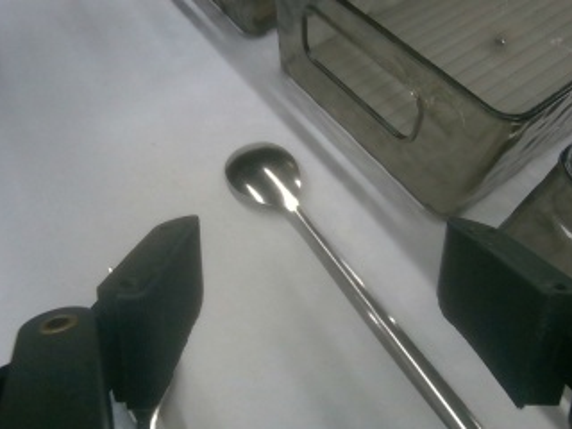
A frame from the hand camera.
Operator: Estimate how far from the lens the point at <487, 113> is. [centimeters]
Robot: Somewhere near 13.4 centimeters.
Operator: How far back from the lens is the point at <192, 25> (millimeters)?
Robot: I'd say 284 millimeters.
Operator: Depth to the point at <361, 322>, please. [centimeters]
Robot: Looks like 17.6 centimeters.
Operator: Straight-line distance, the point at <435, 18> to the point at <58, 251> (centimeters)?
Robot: That's roughly 28.2 centimeters.
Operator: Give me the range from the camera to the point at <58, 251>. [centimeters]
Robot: I'd estimate 19.9 centimeters.
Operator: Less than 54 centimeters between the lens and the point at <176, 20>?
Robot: yes
